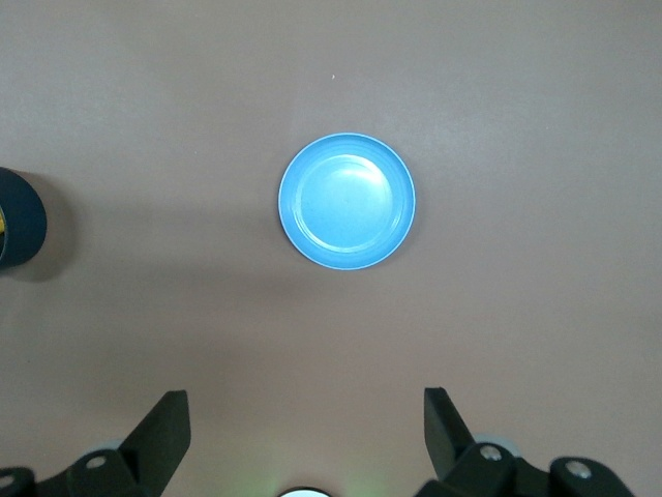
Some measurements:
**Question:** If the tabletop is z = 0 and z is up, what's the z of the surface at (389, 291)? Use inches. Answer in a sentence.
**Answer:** It's 0.0 in up.

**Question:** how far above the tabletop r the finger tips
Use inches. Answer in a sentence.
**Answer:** The tips are 17.9 in up.

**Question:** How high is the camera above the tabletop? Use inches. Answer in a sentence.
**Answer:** The camera is at 23.8 in.

